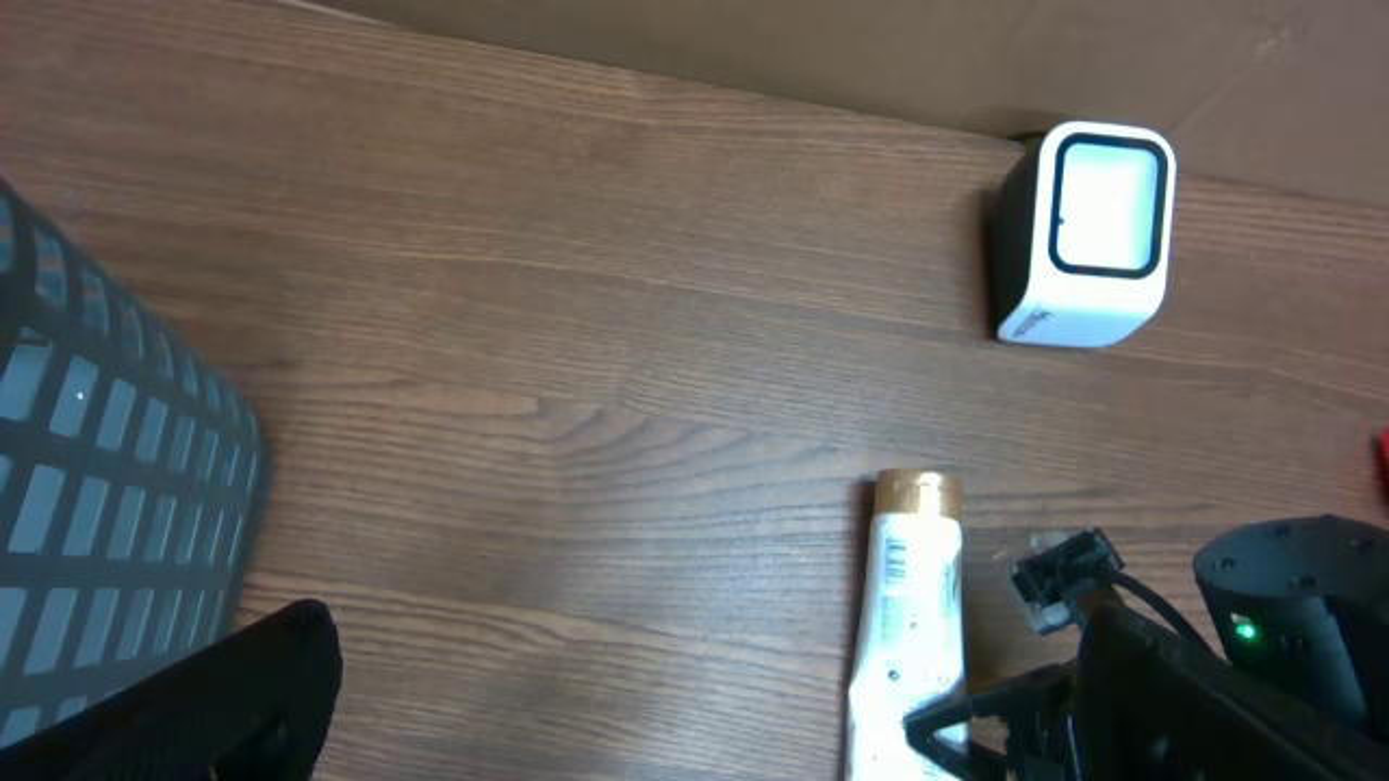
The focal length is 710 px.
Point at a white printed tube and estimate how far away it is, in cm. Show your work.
Position in the image: (908, 660)
Opposite edges: (862, 622), (963, 636)
Size in pixels = √((963 - 862)² + (636 - 622)²) = 102 px
Actual size ≈ 5.7 cm
Depth = focal length × actual size / size in pixels = 710 × 5.7 / 102 = 39.7 cm
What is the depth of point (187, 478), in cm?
30.5
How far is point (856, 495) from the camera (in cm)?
43.8
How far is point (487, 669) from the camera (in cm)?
38.7
